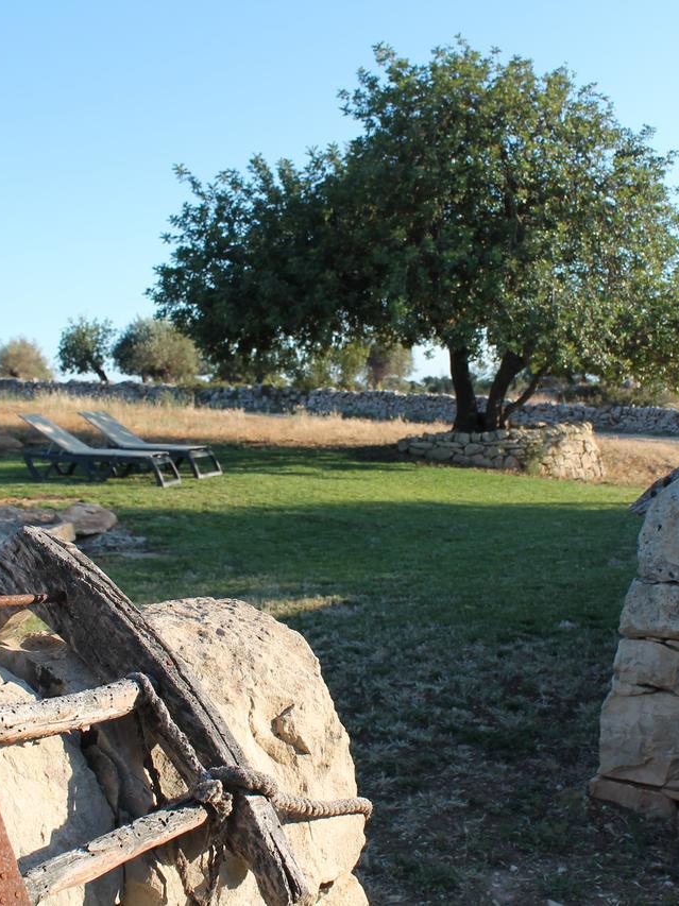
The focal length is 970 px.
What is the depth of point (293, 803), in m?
2.213
